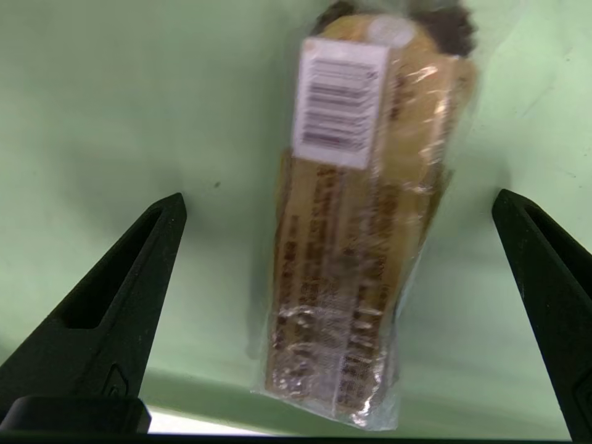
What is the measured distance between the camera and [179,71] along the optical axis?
11.2 cm

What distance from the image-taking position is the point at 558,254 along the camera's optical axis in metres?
0.090

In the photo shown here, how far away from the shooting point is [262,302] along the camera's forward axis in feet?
0.460

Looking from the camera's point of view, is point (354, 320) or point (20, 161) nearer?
point (354, 320)

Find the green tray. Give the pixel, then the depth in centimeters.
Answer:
(28, 123), 11.9 centimeters

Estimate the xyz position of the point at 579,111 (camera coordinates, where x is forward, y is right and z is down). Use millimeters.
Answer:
(111, 80, -31)

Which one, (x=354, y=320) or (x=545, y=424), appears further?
(x=545, y=424)

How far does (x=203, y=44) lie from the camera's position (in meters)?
0.109

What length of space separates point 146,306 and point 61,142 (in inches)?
2.55

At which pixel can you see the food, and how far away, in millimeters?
[349,246], 94 millimeters

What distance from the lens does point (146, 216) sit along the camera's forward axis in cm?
10.2

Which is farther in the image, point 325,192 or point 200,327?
point 200,327

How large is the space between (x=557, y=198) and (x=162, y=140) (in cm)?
12.1

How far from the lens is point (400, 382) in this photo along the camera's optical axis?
0.498ft

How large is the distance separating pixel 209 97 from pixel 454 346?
120mm

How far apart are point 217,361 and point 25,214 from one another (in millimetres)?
83

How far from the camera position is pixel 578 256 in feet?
0.284

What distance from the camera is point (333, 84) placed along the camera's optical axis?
83mm

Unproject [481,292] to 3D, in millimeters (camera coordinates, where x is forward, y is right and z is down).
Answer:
(135, 63, 24)
